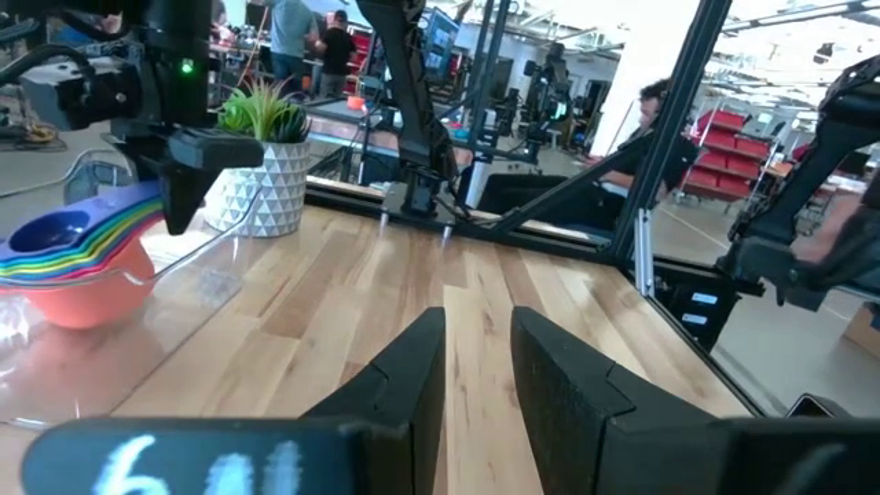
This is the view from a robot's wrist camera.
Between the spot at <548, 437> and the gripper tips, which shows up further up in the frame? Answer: The gripper tips
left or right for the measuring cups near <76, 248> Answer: Left
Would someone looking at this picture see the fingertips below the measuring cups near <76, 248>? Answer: Yes
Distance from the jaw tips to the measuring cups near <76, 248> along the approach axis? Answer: Approx. 19.2 centimeters
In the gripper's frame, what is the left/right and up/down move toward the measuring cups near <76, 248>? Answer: 26.6 centimeters to the left, 4.7 centimeters down
